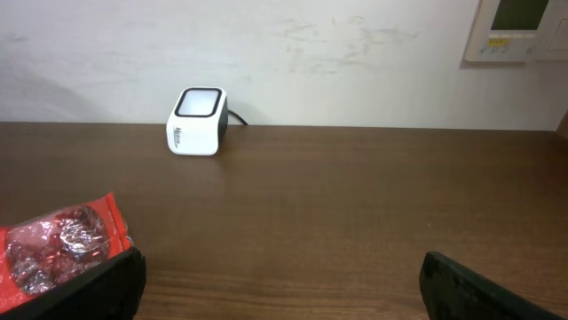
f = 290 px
point (505, 190) distance from lens: 17 inches
point (217, 79) → point (505, 190) length: 21 inches
sensor-to-point (252, 263) distance: 12 inches
depth at point (502, 26): 20 inches
point (457, 38) depth from viewpoint: 21 inches
point (217, 79) camera range: 23 inches
